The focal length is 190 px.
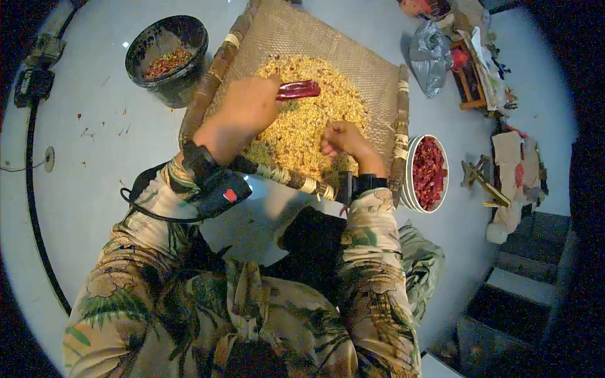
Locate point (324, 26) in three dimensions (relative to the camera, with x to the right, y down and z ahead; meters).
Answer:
(0.117, -0.541, 0.478)

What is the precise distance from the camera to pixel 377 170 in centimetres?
34.7

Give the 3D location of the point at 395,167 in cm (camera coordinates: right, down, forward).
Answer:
(29.8, -5.4, 48.6)

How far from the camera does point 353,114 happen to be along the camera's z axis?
51.1cm

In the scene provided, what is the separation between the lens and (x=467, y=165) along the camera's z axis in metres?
1.192

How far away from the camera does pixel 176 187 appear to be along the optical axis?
207 millimetres

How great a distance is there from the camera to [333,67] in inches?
20.06

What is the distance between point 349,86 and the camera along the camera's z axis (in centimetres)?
52.7

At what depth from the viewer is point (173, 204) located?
8.08 inches

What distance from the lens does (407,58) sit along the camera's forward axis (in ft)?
2.906

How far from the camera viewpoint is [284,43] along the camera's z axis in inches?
17.83
